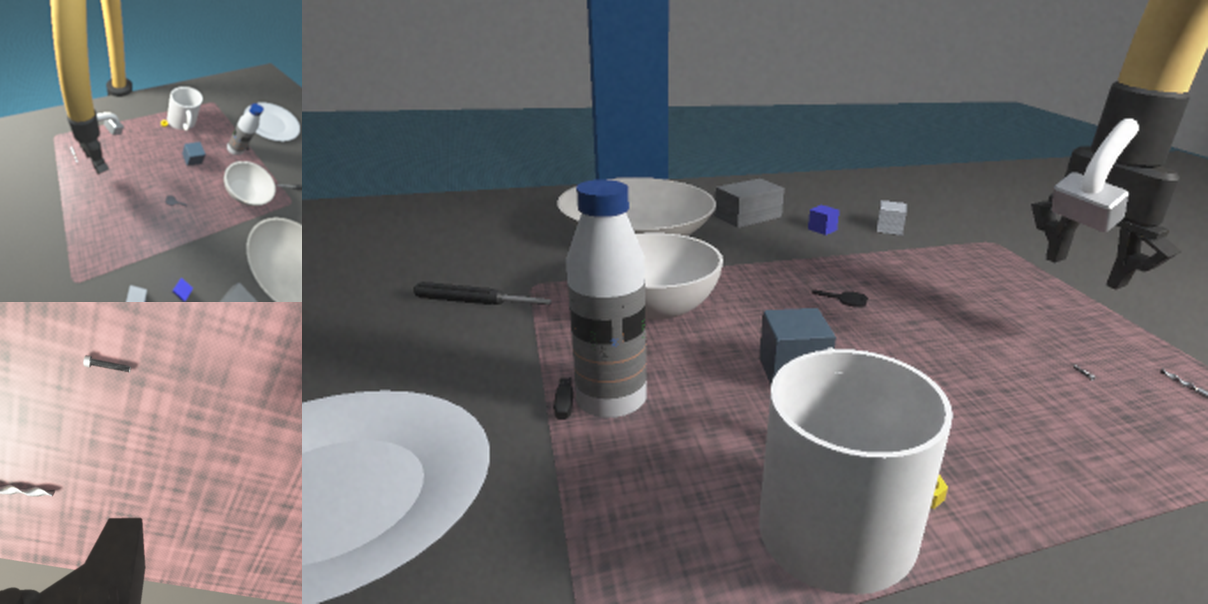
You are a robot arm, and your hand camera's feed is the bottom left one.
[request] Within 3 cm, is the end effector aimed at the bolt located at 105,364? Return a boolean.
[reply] False
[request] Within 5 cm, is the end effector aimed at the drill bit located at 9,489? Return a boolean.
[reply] False
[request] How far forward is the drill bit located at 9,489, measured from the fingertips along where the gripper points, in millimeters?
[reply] 60 mm
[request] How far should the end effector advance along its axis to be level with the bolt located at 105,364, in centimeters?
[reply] 6.1 cm
